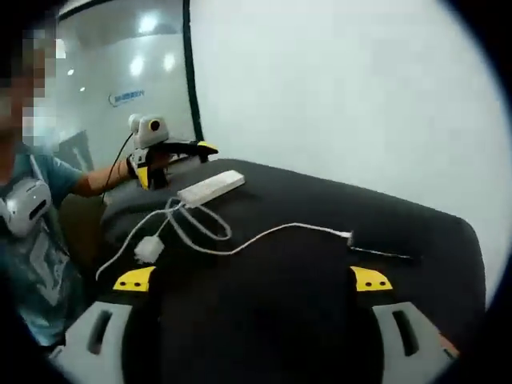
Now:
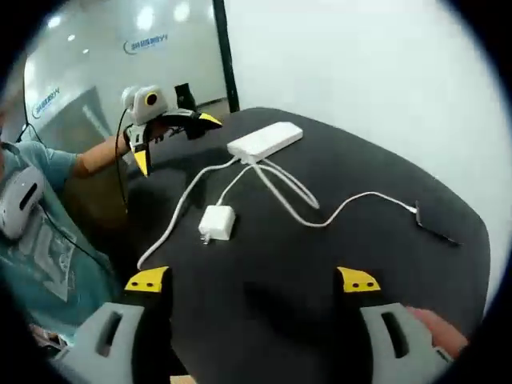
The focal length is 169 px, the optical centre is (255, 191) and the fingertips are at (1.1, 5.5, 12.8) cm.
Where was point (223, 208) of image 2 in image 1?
[154, 238]
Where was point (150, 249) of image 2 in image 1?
[104, 265]
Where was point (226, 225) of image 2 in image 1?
[154, 251]
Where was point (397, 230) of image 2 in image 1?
[318, 255]
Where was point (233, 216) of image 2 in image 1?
[161, 245]
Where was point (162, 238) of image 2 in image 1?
[114, 258]
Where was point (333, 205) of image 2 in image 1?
[247, 237]
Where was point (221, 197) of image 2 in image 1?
[157, 232]
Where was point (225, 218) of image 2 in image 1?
[154, 246]
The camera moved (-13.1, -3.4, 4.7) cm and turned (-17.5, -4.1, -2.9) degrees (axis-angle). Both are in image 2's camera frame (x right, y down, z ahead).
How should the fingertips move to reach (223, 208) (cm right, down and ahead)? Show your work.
In image 1: (154, 238)
Lens distortion: too large to triangulate
Depth by eye: about 25.9 cm
Right of the camera = (x - centre x) * depth / focal length = (223 - 255) * 25.9 / 169 = -4.9 cm
Down from the camera = (y - centre y) * depth / focal length = (208 - 191) * 25.9 / 169 = 2.6 cm
Offset = (right, down, depth) - fingertips = (-4.9, 2.6, 25.9) - (1.1, 5.5, 12.8) = (-6.0, -2.9, 13.1) cm
Between the fingers? no
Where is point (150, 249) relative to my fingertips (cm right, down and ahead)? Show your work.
In image 1: (104, 265)
Lens distortion: too large to triangulate
Depth by eye: about 23.2 cm
Right of the camera: about -17.7 cm
Down from the camera: about 9.7 cm
Offset = (right, down, depth) - fingertips = (-17.7, 9.7, 23.2) - (1.1, 5.5, 12.8) = (-18.8, 4.2, 10.4) cm
Between the fingers? no
